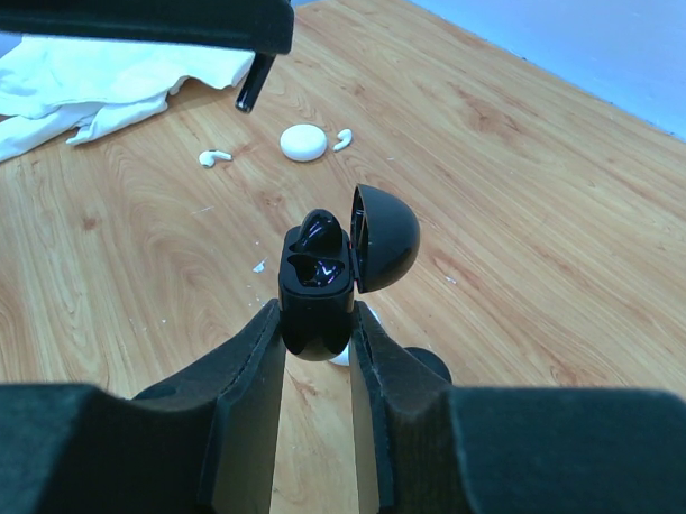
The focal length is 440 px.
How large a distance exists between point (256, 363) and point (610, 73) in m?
0.640

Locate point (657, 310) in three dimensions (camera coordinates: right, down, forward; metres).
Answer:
(0.248, 0.042, 0.345)

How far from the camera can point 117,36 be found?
0.337ft

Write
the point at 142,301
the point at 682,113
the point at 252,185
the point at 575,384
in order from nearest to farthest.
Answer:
the point at 575,384 < the point at 142,301 < the point at 252,185 < the point at 682,113

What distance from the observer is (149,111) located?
50.2 cm

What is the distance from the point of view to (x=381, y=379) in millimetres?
82

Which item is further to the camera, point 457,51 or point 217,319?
point 457,51

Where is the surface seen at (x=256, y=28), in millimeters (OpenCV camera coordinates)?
(-23, -62, 117)

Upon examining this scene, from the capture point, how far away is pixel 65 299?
1.138 feet

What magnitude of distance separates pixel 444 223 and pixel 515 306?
10.1 centimetres

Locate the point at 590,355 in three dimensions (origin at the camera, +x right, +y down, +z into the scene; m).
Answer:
(0.180, 0.071, 0.319)

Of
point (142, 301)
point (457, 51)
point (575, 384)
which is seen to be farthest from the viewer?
point (457, 51)

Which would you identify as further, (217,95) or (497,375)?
(217,95)

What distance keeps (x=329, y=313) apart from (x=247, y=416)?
41 millimetres

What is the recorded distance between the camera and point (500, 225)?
15.90 inches

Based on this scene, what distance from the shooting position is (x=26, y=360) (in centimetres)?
31.2

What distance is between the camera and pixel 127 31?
10.3 cm

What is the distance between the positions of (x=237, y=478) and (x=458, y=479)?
0.052 meters

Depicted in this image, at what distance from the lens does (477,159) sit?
46.6cm

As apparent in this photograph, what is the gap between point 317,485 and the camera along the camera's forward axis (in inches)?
10.30

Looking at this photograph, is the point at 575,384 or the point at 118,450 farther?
the point at 575,384

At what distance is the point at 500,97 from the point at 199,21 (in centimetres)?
51.6

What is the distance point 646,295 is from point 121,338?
0.414 m
